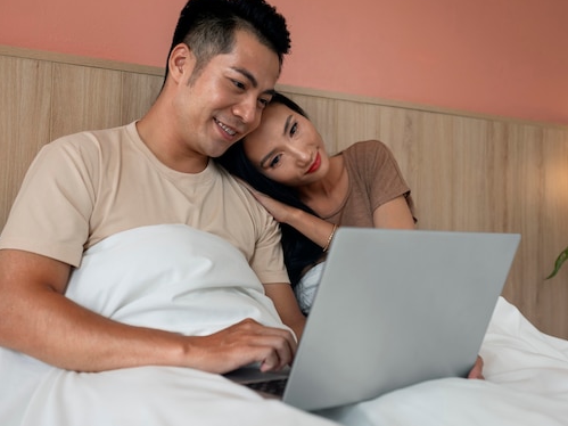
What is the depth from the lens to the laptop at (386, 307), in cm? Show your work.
Edge pixels: (285, 401), (518, 234)
Real size across the line of sight ≈ 37.3 cm
Apparent size = √((518 − 285)² + (401 − 234)²) = 287 px
Focal length ≈ 700 px
Distance = focal length × real size ÷ apparent size = 700 × 37.3 ÷ 287 = 91.0 cm
